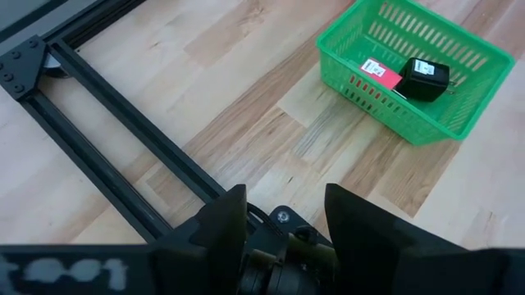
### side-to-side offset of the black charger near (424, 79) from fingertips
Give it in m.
right 0.15

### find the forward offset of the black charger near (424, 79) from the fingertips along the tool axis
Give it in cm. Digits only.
17

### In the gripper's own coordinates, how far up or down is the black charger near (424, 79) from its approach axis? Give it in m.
up 0.03

